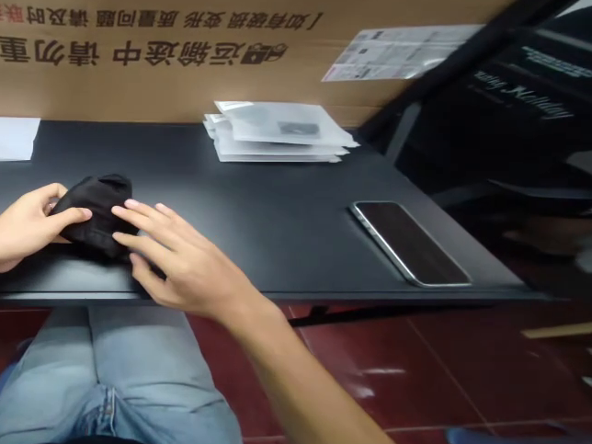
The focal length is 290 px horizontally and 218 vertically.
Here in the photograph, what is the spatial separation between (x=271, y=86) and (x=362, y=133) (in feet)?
0.859

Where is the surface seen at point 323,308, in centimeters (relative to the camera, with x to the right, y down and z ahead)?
(4.8, 27.7, 97.2)

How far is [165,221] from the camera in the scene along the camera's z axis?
29.4cm

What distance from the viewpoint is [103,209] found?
0.909 ft

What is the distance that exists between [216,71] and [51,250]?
0.434 meters

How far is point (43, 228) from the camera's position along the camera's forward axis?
0.214 meters

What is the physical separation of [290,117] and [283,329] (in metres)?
0.393

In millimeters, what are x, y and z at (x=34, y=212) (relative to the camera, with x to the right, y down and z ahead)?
(-218, 1, 217)

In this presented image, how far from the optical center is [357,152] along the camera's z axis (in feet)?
2.335

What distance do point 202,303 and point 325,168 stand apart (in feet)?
1.450

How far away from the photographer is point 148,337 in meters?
0.378

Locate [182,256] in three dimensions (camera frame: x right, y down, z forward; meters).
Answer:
(-0.087, 0.047, 0.279)

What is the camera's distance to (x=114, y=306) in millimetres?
397

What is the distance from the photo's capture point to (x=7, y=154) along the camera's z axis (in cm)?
29.2

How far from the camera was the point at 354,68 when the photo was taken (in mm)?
580

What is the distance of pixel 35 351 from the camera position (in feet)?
1.183
